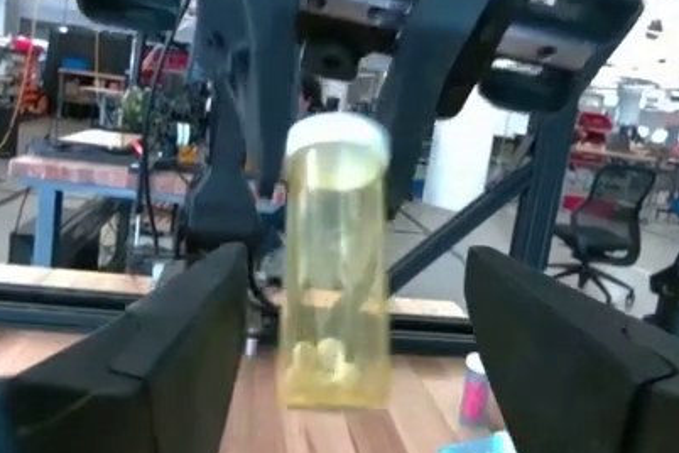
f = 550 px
Input: How far is the fingertip position from the yellow bottle near (335, 308) in centimetres?
Output: about 1.3 cm
